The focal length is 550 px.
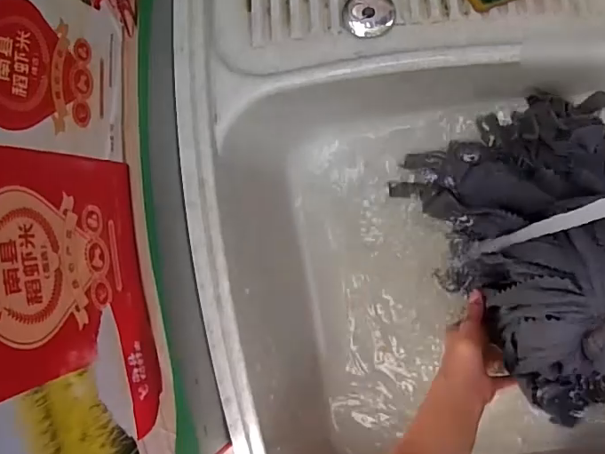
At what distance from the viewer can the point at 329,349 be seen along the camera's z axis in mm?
622

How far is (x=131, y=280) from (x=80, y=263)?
61mm

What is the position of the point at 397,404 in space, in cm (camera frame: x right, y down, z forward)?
(10.4, 19.7, 58.2)

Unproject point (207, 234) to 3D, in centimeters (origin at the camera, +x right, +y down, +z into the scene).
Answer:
(-8.3, 0.3, 47.7)

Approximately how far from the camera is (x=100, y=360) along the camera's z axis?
33.6 cm

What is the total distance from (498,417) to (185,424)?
1.212ft

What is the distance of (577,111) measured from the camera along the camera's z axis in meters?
0.537

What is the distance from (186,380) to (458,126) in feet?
1.270

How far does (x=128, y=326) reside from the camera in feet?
1.229

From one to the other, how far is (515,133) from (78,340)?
0.464 metres

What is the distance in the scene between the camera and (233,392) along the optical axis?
1.541ft

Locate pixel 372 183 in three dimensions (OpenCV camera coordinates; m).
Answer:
(0.076, -0.049, 0.614)

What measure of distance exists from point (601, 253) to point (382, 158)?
290 mm

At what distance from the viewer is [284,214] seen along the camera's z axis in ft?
1.939

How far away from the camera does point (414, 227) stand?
1.981 feet

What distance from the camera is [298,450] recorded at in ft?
1.663

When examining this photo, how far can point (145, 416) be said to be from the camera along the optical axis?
366 mm
